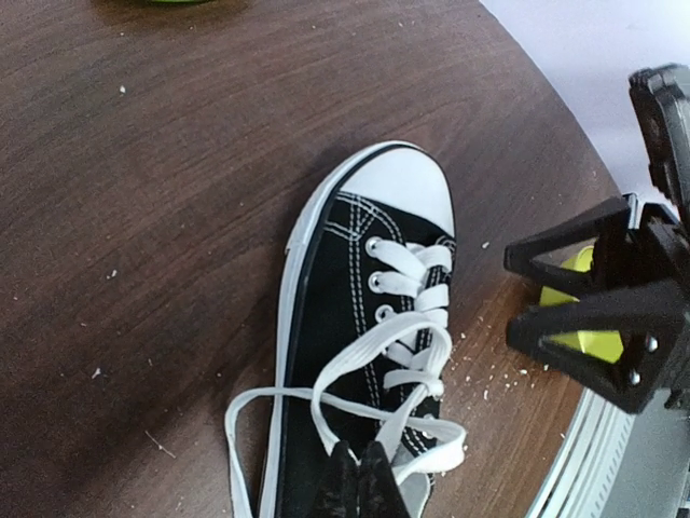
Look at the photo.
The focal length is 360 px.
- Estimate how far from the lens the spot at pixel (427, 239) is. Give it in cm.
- 18.0cm
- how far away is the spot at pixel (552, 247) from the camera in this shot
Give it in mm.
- 178mm
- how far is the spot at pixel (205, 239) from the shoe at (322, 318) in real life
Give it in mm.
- 73mm
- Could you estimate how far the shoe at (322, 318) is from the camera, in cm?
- 16.1cm
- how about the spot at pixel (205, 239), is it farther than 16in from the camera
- no
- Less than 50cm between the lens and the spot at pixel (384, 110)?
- yes
